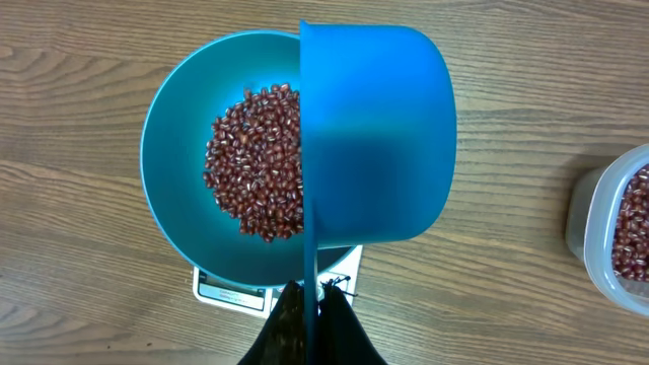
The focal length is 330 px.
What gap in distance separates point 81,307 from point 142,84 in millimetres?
250

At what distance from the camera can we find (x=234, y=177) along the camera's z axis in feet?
0.870

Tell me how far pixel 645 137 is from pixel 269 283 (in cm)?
32.4

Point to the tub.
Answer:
[587, 217]

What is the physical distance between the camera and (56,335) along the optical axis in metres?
0.360

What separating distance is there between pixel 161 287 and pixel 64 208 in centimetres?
13.8

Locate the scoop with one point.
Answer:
[375, 133]

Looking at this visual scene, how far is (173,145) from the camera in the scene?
0.805 feet

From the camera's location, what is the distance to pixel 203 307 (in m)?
0.334

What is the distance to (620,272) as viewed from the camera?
0.254 metres

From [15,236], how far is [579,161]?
1.871ft

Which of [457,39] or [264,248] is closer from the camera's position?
[264,248]

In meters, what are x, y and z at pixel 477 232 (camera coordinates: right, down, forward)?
(0.139, 0.046, 0.293)

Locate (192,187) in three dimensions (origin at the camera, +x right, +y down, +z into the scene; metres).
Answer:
(-0.102, 0.005, 0.259)

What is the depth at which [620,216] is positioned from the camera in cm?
24.8

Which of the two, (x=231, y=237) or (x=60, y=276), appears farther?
(x=60, y=276)

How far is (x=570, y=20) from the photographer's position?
10.76 inches

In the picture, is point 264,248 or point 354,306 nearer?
point 264,248

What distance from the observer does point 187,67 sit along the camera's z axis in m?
0.217
